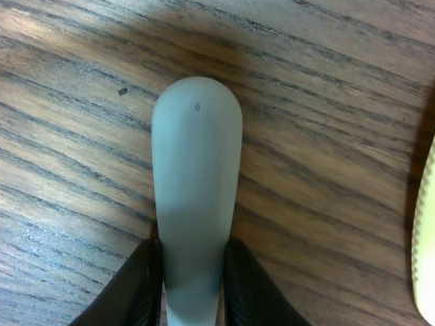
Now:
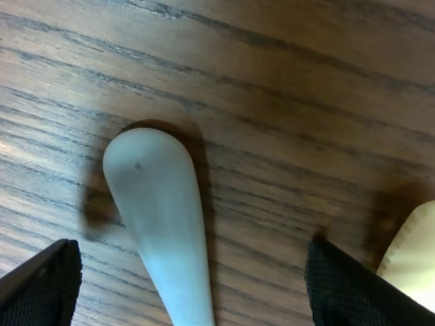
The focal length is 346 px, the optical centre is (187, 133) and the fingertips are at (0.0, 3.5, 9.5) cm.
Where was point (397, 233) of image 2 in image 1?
out of view
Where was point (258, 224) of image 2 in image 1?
[300, 125]
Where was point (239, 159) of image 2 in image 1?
[284, 43]
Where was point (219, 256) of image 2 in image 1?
[256, 172]
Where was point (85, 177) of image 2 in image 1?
[121, 67]
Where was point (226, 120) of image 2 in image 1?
out of view
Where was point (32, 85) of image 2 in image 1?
out of view
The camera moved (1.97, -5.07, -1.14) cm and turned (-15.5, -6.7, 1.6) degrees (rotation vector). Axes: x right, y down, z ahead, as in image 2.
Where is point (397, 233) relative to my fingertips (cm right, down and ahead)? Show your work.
Same point in image 1: out of view, so can't triangulate
Depth by eye ≈ 8.2 cm
Right of the camera = (x - centre x) * depth / focal length = (397 - 187) * 8.2 / 346 = 5.0 cm
Down from the camera = (y - centre y) * depth / focal length = (233 - 133) * 8.2 / 346 = 2.4 cm
From the fingertips = (right, down, depth) - fingertips = (5.0, 2.4, 8.2) - (0.0, 3.5, 9.5) = (5.0, -1.1, -1.3) cm
Between the fingers? no
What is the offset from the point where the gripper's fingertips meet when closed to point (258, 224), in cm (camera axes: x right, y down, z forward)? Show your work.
Same point in image 1: (300, 125)
Lens distortion: small
Without the rotation = (300, 125) rotated by (15.5, 6.7, -1.6) degrees = (352, 21)
Shift in y = 21 - 224 = -203 px
Pixels from centre = 21 - 133 = -112 px
Depth = (focal length * move down - pixels from centre * move ahead) / shift = (346 * (-5.07) - (-112) * (-1.14)) / (-203) = (-1754.22 - 127.68) / (-203) = -1881.9 / (-203) = 9.3 cm
Right of the camera = (x - centre x) * depth / focal length = (258 - 187) * 9.3 / 346 = 1.9 cm
Down from the camera = (y - centre y) * depth / focal length = (224 - 133) * 9.3 / 346 = 2.4 cm
From the fingertips = (right, down, depth) - fingertips = (1.9, 2.4, 9.3) - (0.0, 3.5, 9.5) = (1.9, -1.1, -0.2) cm
Between the fingers? maybe
